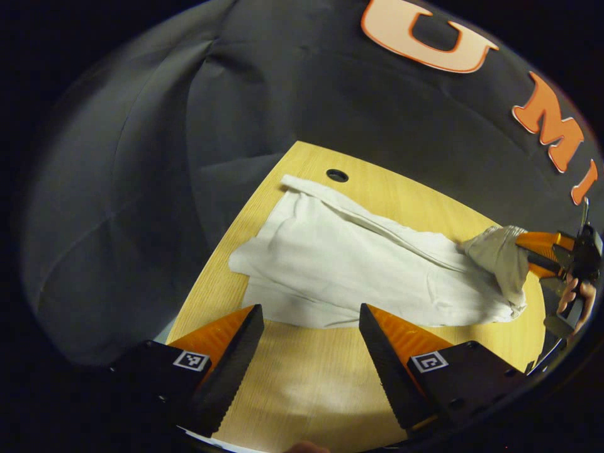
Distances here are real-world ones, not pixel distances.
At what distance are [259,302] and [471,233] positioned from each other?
24.45 inches

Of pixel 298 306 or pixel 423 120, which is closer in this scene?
pixel 298 306

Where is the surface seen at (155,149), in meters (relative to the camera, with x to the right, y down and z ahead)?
(-0.342, -0.204, 0.344)

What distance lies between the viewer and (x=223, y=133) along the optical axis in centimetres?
44.3

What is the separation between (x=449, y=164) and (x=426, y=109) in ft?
0.66

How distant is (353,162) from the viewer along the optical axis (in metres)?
0.57

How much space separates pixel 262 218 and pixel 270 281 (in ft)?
0.42

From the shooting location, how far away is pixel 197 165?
459 mm

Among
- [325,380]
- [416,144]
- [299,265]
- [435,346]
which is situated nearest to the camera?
[435,346]

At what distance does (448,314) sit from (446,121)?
1.651ft

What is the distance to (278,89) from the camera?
39.7 centimetres

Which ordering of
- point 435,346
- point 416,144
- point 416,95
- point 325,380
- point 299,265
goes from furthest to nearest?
point 416,144 > point 416,95 > point 299,265 > point 325,380 > point 435,346

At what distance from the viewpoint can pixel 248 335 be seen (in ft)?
0.35

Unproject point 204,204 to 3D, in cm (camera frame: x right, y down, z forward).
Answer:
(-28.8, -7.6, 54.5)

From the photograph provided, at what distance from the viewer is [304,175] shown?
45.2 centimetres

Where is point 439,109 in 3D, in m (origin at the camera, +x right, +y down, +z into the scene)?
(0.335, -0.335, 0.330)

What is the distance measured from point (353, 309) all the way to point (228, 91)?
0.57 m

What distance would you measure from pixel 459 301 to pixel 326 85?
61.8 cm

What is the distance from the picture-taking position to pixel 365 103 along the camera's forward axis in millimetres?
403

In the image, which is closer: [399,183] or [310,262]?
[310,262]

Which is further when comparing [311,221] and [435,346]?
[311,221]

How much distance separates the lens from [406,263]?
296 millimetres

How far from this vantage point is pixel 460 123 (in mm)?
329
